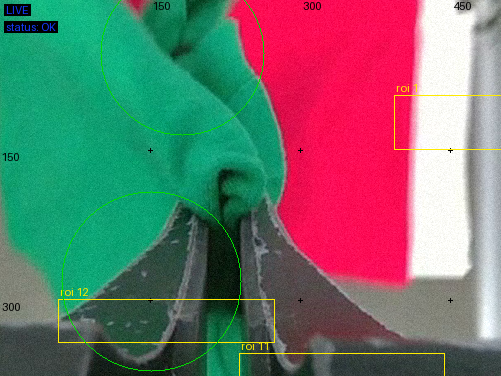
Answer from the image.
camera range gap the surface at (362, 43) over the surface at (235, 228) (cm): 29.3
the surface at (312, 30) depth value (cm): 40.6
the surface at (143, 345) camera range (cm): 6.9
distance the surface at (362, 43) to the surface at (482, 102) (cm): 12.4
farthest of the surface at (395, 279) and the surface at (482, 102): surface at (482, 102)
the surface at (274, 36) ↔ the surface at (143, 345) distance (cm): 35.2
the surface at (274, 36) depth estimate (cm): 40.2
